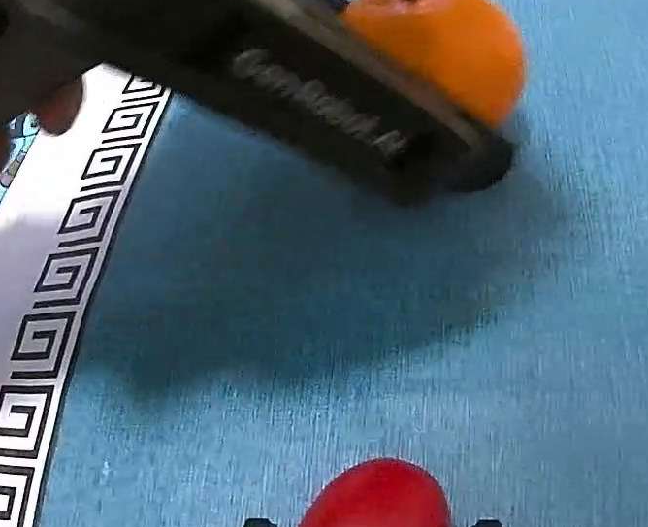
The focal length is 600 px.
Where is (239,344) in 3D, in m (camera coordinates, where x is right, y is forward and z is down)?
(-0.023, 0.158, 0.021)

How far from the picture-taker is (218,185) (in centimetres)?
19.6

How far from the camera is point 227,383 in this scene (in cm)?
15.2

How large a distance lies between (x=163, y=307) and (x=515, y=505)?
0.111 meters

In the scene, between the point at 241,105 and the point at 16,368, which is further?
the point at 16,368

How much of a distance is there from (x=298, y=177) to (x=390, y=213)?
0.113 feet

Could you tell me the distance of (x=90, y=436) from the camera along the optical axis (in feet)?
0.491

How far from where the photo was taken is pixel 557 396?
133 millimetres

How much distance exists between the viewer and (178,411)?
0.149 m

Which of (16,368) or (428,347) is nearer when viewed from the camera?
(428,347)

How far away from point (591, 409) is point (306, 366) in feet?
0.237

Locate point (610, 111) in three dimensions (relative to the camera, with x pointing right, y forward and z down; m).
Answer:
(0.099, 0.190, -0.058)

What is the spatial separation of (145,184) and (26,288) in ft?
0.179

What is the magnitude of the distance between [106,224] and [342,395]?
10.7 cm

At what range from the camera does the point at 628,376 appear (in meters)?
0.133

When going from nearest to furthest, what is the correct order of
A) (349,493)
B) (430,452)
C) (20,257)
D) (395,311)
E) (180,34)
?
(180,34), (349,493), (430,452), (395,311), (20,257)

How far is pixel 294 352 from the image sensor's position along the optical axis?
0.504 ft

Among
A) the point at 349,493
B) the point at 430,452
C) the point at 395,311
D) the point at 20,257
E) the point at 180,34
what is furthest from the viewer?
the point at 20,257

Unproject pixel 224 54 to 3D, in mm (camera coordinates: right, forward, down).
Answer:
(-16, 89, -33)

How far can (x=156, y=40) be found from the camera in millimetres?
84

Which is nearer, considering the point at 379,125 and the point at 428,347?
the point at 379,125

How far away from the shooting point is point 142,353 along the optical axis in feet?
0.532

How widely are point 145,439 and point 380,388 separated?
0.207 ft
